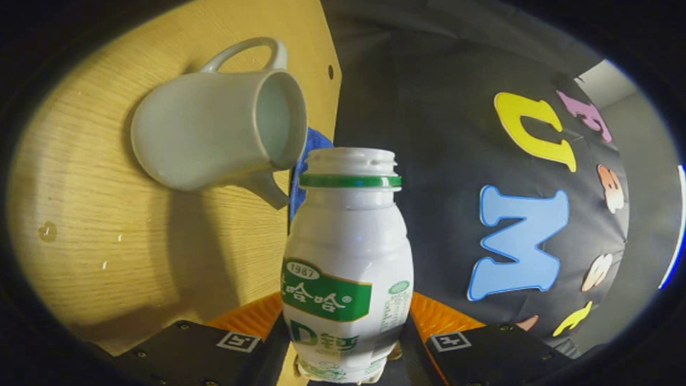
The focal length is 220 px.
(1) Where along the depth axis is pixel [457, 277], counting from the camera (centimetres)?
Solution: I'd estimate 45.3 centimetres.
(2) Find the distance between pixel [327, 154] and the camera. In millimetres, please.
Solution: Somewhere near 83 millimetres.
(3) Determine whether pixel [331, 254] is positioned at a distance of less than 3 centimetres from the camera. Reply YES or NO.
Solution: NO
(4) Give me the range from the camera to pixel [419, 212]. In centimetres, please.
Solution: 48.9 centimetres or so.
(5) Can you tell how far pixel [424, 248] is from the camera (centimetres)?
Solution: I'd say 47.5 centimetres.
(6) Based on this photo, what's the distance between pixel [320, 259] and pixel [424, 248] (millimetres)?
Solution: It's about 466 millimetres.
